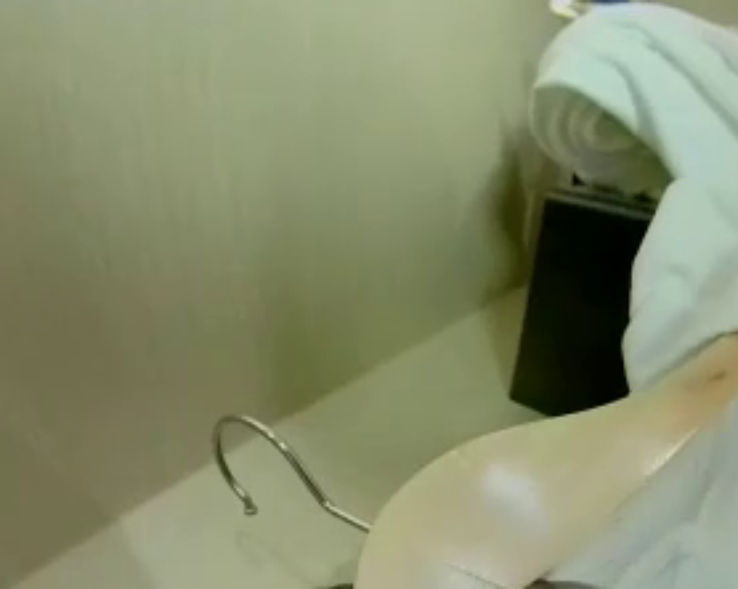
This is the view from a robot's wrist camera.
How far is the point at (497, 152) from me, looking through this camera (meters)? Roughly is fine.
0.49 meters
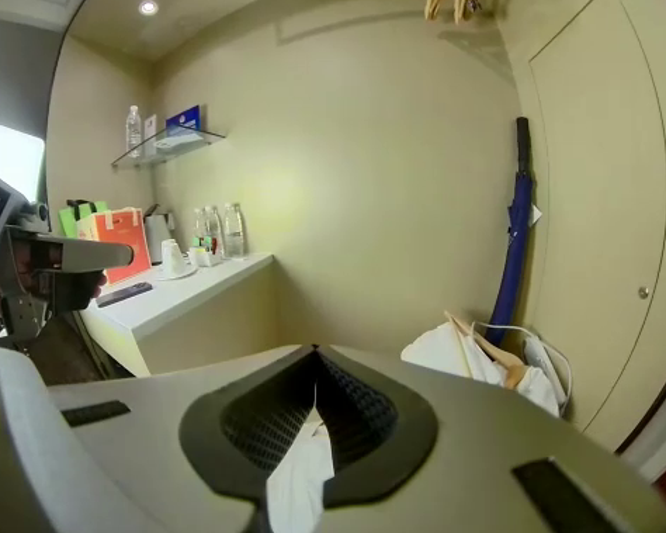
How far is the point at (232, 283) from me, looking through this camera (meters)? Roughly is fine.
0.60 meters
